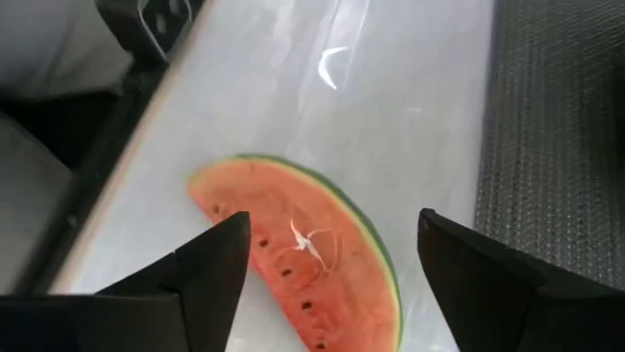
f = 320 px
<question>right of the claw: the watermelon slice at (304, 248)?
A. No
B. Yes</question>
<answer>A. No</answer>
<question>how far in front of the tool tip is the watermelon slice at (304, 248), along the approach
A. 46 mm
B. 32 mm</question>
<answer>A. 46 mm</answer>
